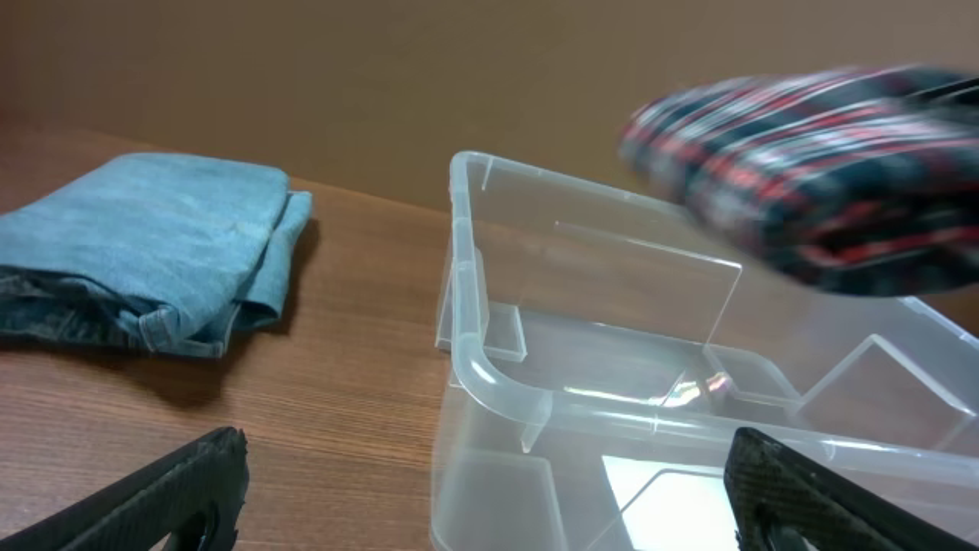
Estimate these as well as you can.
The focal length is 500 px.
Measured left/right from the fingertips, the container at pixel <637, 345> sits 13.9 centimeters right.
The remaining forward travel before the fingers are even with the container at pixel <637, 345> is 33.0 centimeters.
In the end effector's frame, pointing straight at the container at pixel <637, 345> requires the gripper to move down.
